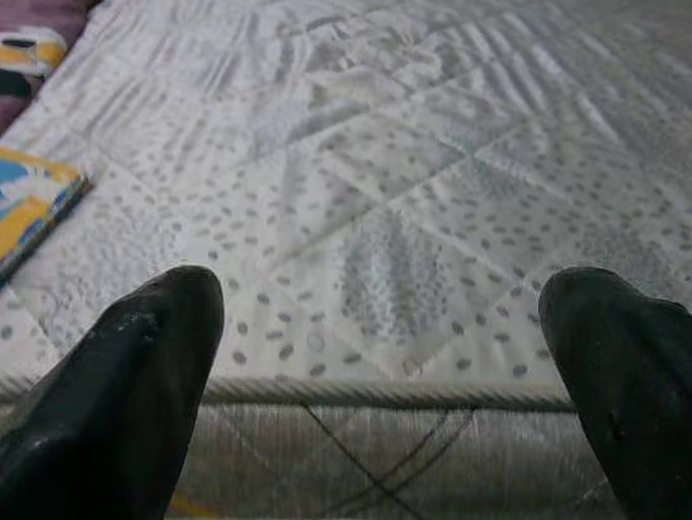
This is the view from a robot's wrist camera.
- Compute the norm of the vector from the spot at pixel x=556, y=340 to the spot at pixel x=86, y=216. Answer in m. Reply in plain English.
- 0.304 metres
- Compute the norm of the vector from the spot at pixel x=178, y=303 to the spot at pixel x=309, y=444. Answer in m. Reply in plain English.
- 0.167 metres
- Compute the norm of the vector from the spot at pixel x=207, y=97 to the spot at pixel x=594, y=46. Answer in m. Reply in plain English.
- 0.452 metres
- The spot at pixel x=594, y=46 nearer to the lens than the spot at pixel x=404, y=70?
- No.
